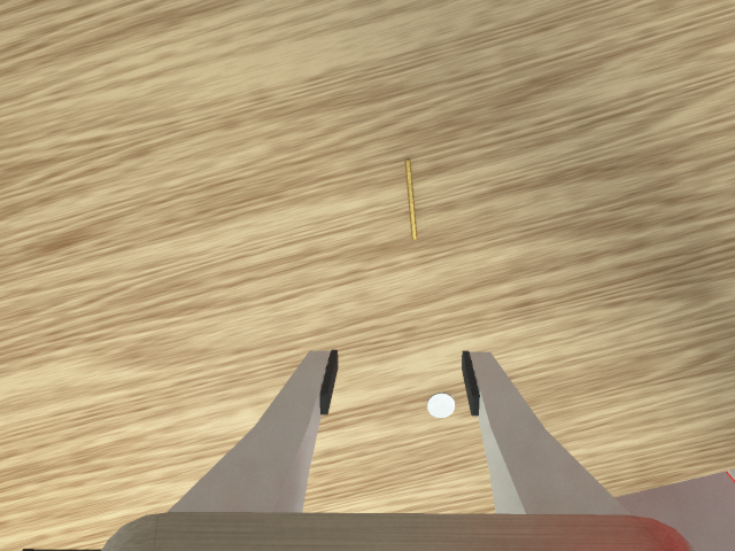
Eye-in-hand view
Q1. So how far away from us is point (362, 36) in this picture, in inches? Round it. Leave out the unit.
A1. 16

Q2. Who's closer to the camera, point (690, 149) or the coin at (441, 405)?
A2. point (690, 149)

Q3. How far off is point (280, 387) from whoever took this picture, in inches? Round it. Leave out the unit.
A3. 19

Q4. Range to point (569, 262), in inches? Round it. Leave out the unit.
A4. 17

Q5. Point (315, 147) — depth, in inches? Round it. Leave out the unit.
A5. 17

